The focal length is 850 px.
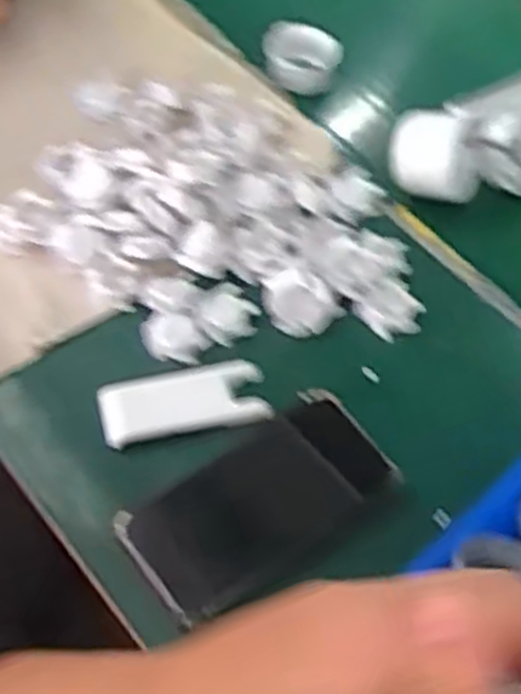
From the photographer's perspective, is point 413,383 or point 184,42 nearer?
point 413,383

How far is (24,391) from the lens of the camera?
22.78 inches

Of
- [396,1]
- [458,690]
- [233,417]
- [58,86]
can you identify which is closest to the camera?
[458,690]

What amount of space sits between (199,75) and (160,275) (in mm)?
206

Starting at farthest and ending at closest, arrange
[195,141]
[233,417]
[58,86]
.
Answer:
[58,86], [195,141], [233,417]

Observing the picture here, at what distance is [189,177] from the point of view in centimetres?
62.7

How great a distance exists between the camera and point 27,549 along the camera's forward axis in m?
0.57

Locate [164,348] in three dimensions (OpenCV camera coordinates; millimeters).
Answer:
(-66, 1, 588)

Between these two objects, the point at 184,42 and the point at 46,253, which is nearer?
the point at 46,253

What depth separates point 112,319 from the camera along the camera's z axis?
2.001 feet

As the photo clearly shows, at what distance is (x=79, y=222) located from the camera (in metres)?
0.63

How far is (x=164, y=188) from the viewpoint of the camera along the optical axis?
2.048 feet

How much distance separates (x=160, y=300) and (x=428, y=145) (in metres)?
0.24

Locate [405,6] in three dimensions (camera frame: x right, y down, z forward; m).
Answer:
(0.261, -0.611, 1.626)

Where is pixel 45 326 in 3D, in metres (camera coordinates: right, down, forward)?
(-0.149, -0.014, 0.595)

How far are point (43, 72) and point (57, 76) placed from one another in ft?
0.05

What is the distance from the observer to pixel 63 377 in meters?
0.59

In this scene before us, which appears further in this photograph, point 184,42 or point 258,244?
point 184,42

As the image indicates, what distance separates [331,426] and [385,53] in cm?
130.4

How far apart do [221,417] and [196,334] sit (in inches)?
2.77

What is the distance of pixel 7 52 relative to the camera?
0.76m

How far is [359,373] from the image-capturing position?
0.59 m

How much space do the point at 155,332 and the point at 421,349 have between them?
185 millimetres
